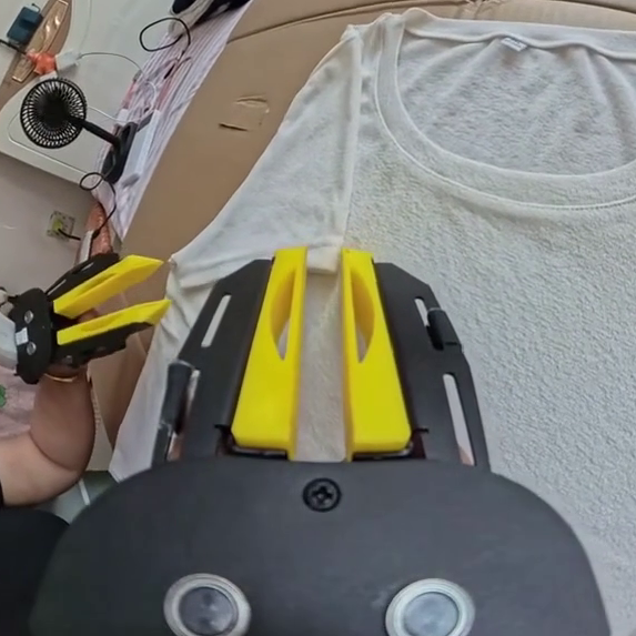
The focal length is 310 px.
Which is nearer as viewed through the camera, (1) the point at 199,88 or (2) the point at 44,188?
(1) the point at 199,88

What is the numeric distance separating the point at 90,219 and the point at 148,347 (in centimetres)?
101.8

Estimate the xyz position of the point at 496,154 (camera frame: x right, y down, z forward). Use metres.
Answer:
(0.118, -0.101, 0.164)

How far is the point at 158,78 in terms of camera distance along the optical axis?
728mm

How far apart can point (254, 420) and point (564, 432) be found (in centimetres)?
16.6

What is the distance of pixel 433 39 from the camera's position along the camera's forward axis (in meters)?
0.190

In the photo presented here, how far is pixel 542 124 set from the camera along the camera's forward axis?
144mm

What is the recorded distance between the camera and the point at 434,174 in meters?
0.190

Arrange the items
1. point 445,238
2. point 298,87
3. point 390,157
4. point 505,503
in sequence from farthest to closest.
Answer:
1. point 298,87
2. point 390,157
3. point 445,238
4. point 505,503

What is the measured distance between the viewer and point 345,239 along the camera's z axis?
0.761 feet

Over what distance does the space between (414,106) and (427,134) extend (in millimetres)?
34

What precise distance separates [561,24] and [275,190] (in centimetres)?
30.4

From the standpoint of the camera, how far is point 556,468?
13.5 centimetres

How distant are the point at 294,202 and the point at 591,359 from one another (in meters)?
0.255

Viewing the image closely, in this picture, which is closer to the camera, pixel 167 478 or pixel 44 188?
pixel 167 478

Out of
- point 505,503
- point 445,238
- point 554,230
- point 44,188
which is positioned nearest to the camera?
point 505,503

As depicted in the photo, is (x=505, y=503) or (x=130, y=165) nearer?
(x=505, y=503)

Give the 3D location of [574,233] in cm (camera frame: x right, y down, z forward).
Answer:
(14.5, -4.0, 13.5)

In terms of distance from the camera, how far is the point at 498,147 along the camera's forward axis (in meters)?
0.162

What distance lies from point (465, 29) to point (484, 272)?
8.52 inches

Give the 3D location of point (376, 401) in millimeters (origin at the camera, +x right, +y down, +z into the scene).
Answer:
(13, 20, 71)

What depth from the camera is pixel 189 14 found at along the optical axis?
598 millimetres

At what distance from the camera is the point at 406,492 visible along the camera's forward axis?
2.02 inches
